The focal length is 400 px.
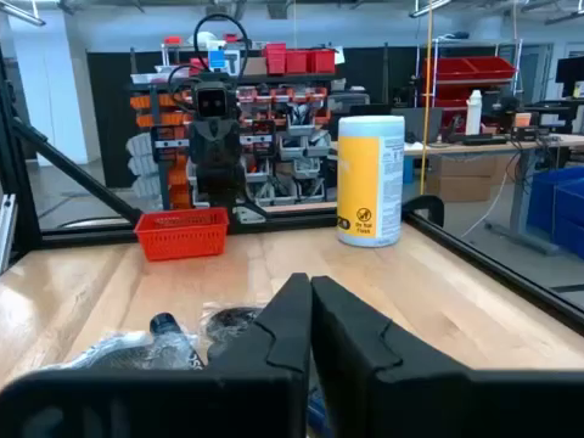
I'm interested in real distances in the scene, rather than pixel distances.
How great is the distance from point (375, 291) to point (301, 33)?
4.342m

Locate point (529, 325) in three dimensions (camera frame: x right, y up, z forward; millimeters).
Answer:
(262, -118, 451)

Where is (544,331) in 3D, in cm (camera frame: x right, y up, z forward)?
(27.2, -12.2, 44.1)

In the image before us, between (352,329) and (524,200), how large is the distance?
3266mm

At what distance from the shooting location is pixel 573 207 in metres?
2.543

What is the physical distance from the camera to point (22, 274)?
1.960 feet

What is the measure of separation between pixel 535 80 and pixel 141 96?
4466mm

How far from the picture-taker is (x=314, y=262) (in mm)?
627

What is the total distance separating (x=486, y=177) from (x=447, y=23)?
2.077 m

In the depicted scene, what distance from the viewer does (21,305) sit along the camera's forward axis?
0.503 metres

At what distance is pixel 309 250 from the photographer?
67.8cm

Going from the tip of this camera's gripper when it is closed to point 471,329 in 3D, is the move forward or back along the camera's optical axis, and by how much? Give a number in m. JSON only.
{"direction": "forward", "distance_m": 0.337}

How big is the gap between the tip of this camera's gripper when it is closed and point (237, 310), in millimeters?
389

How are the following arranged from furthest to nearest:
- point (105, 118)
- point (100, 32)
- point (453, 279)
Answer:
point (100, 32) → point (105, 118) → point (453, 279)

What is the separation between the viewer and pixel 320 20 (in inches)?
169.72

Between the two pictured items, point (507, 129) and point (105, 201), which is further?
point (507, 129)

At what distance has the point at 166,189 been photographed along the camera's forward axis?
2455 mm

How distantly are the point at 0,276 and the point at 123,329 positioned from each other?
11.82 inches

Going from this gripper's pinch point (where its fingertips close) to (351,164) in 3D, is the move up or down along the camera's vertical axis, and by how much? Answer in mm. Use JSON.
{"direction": "up", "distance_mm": 107}

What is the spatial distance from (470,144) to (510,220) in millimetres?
1105

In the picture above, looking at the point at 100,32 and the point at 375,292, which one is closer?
the point at 375,292

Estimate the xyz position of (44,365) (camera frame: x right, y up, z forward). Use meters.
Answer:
(-0.251, -0.149, 0.385)

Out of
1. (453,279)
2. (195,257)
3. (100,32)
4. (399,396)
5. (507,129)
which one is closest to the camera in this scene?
(399,396)

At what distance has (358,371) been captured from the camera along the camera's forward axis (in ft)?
0.217

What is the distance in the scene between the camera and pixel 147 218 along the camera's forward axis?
672 millimetres

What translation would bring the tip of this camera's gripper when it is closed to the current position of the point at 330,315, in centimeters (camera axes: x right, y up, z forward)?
(0.4, 0.0, -2.7)
